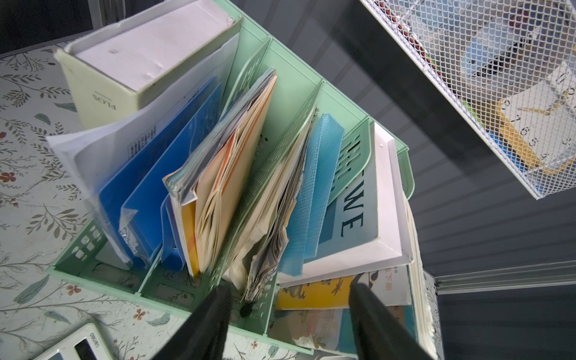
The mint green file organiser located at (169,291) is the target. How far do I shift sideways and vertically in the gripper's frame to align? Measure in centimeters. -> left 17.8cm and down 19.1cm
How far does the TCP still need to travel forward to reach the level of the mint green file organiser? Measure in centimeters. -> 13.7cm
